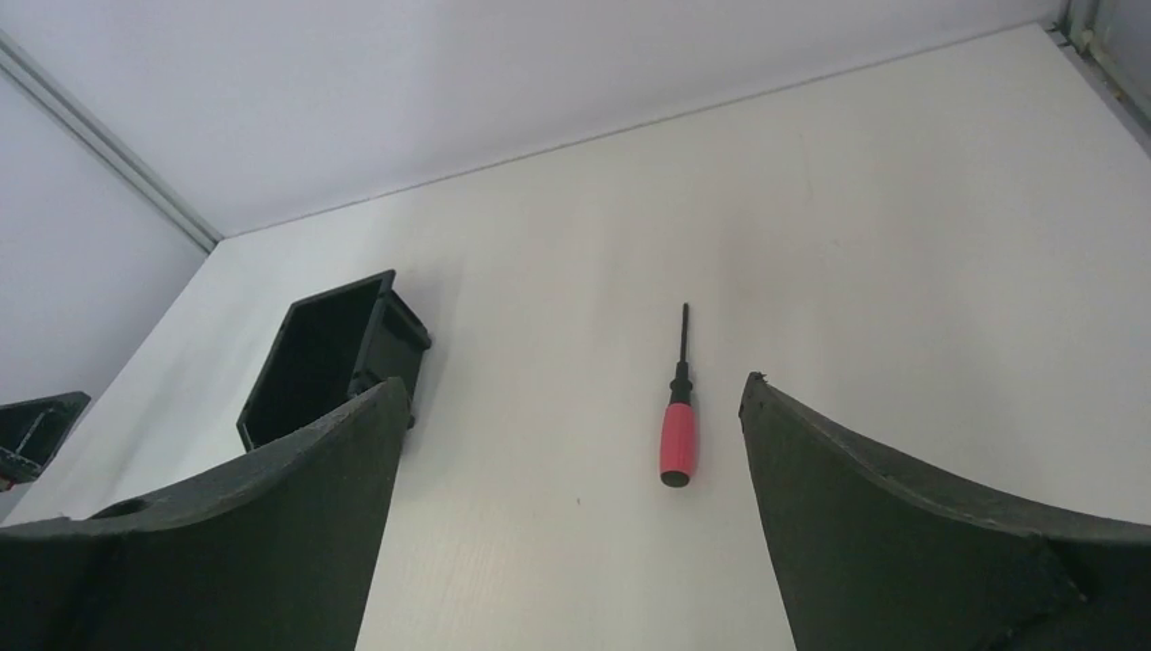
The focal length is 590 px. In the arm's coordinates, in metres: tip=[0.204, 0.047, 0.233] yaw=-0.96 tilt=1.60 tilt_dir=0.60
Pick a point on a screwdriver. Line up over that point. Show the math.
Screwdriver: at (677, 440)
Where the gripper would land: (734, 613)
Error right in the picture ≈ -0.016 m
Error up in the picture ≈ 0.098 m
Picture right, in the arm's axes = (cos(yaw), sin(yaw)) = (cos(-0.96), sin(-0.96)) = (0.574, -0.819)
Picture up, in the arm's axes = (-sin(yaw), cos(yaw)) = (0.819, 0.574)
Move = error right × picture right + error up × picture up = -0.016 × (0.574, -0.819) + 0.098 × (0.819, 0.574) = (0.071, 0.069) m
Target = tip + move = (0.204, 0.047) + (0.071, 0.069) = (0.275, 0.116) m
Length of the move = √(0.071² + 0.069²) = 0.099 m
Lined up to begin with (within 0.02 m)? 0.099 ≥ 0.02, so no
